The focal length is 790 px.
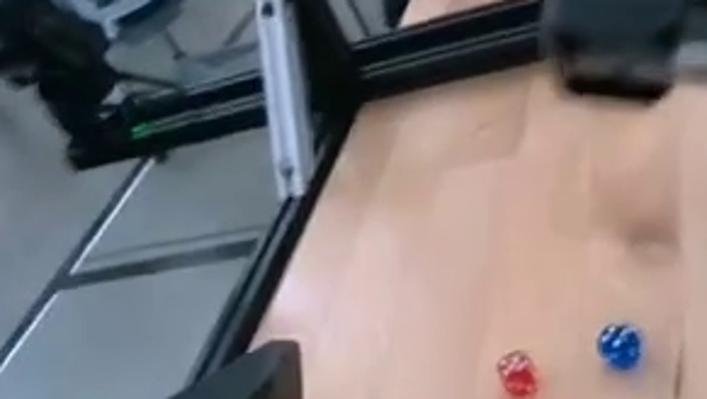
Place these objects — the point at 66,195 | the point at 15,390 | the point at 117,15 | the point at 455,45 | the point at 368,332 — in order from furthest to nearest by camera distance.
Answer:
the point at 66,195
the point at 117,15
the point at 15,390
the point at 455,45
the point at 368,332

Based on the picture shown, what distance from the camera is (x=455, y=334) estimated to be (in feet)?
1.224

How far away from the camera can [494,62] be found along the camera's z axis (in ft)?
1.809

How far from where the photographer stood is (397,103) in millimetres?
583

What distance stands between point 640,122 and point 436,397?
8.02 inches

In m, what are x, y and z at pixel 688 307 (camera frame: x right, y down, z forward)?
(0.143, 0.046, 0.320)

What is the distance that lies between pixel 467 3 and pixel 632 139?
0.761 feet

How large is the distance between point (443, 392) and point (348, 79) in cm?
30.9

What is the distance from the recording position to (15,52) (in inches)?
25.89

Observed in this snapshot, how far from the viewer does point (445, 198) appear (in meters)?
0.464

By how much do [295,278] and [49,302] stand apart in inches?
80.61

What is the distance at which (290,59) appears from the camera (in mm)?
562

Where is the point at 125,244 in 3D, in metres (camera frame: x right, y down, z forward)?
(-0.657, 0.135, 2.430)

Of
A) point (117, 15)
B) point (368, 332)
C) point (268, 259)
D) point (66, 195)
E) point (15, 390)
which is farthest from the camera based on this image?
point (66, 195)

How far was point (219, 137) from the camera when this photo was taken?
2.188ft

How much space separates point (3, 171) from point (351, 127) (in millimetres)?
3139

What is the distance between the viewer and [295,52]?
565 mm

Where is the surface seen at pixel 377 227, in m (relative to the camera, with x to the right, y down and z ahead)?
(0.016, 0.017, 0.473)

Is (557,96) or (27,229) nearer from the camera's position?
(557,96)

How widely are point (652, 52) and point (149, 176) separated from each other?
8.744ft

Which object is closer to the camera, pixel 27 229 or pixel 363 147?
pixel 363 147

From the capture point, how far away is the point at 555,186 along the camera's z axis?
0.428m

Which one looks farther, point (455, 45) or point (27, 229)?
point (27, 229)
